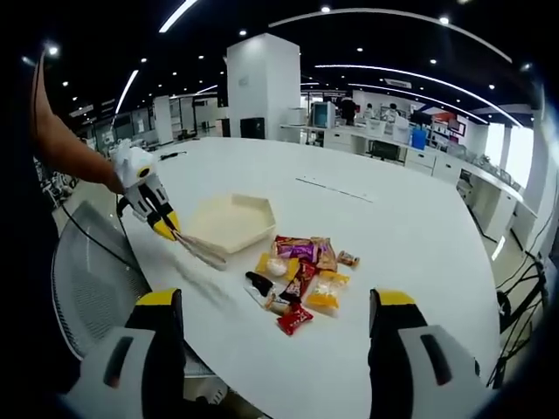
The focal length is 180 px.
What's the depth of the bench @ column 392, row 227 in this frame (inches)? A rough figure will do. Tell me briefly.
Roughly 16 inches from the viewpoint.
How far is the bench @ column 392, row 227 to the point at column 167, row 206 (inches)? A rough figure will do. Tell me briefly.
approx 21 inches
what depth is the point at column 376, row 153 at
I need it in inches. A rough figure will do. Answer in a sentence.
It's 112 inches away.
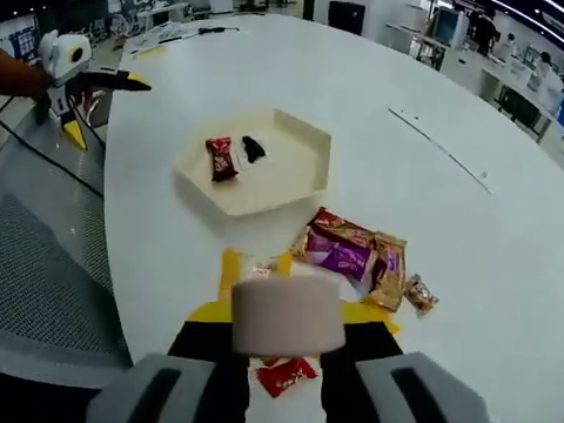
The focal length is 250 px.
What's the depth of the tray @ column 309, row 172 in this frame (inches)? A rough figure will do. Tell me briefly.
Roughly 13 inches from the viewpoint.
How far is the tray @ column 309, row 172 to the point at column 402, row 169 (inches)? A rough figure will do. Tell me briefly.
approx 6 inches
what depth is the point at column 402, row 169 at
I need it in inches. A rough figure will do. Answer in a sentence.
It's 14 inches away.
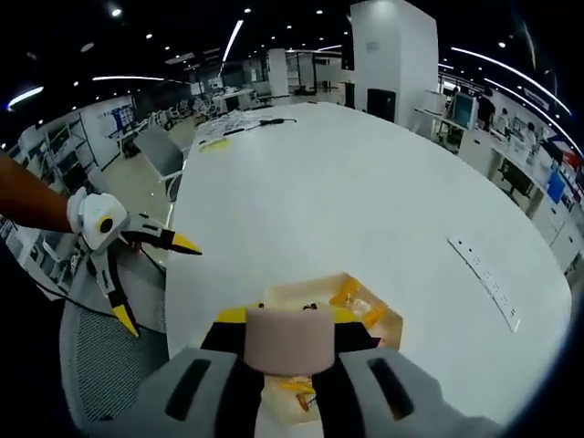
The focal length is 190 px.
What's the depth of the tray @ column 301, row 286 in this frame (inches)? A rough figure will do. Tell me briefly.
Roughly 11 inches from the viewpoint.
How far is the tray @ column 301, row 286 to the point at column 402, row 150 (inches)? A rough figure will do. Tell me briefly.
approx 28 inches
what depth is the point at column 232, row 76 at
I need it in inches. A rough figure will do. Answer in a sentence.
It's 180 inches away.
